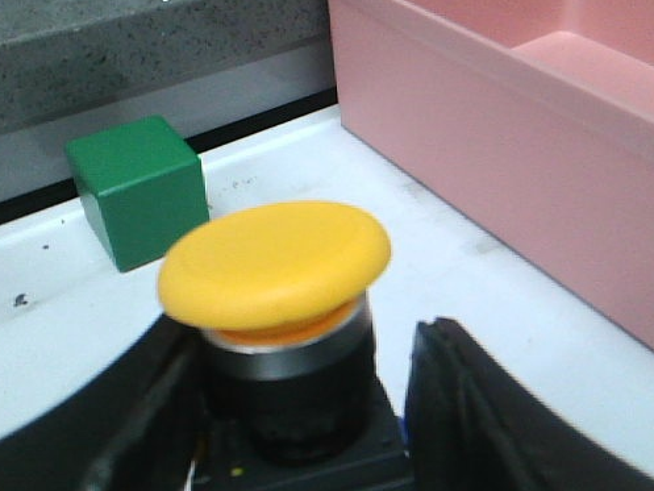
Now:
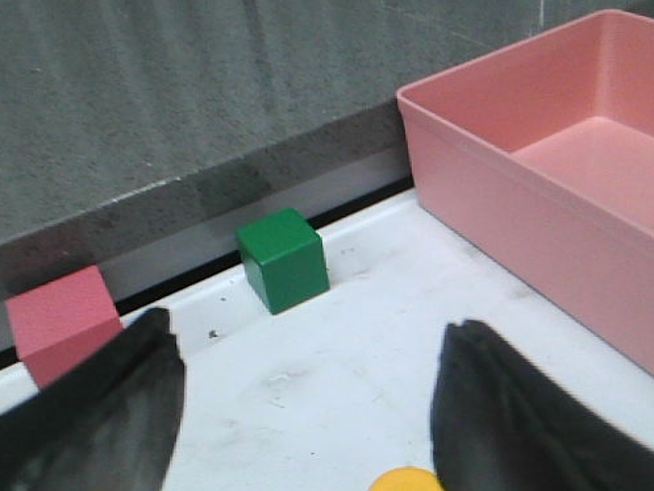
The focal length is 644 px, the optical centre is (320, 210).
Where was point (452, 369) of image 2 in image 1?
on the gripper
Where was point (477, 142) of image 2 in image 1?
[438, 20]
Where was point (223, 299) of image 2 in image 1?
[45, 247]
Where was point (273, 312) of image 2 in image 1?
[121, 268]
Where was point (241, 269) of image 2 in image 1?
[79, 203]
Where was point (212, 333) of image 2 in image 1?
[20, 299]
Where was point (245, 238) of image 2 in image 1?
[79, 156]
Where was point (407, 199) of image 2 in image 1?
[326, 118]
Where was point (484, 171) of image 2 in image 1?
[446, 67]
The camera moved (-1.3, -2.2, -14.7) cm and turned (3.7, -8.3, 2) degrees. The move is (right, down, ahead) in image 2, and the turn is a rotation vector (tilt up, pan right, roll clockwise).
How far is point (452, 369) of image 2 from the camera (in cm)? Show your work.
Match in image 1: it moves with the camera, so can't triangulate
Depth ≈ 10.4 cm
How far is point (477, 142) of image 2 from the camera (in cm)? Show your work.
Match in image 1: (438, 20)
Lens distortion: small
Without the rotation = (438, 20) rotated by (-3.7, 8.3, -2) degrees = (529, 53)
Parallax in y = 53 - 142 = -89 px
Pixels from centre = 53 - 210 = -157 px
Depth = (focal length * move down - pixels from centre * move ahead) / parallax = (644 * (-2.2) - (-157) * (-14.7)) / (-89) = (-1416.8 - 2307.9) / (-89) = -3724.7 / (-89) = 41.9 cm
